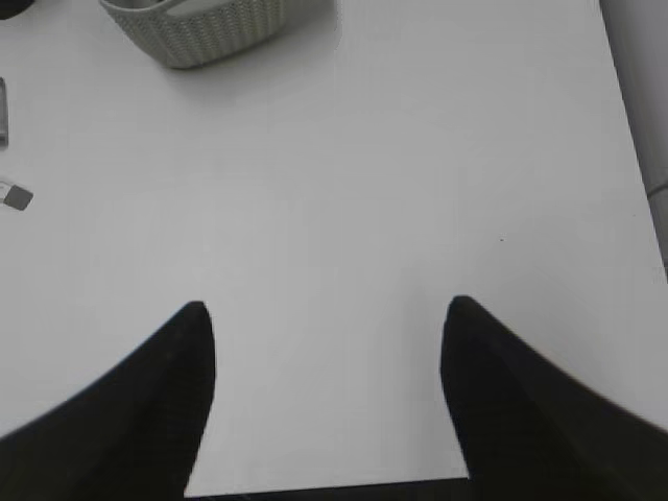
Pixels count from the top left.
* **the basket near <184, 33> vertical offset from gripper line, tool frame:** up by 5.0 centimeters
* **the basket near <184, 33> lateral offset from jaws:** left by 9.8 centimeters
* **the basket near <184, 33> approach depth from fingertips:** 28.9 centimeters
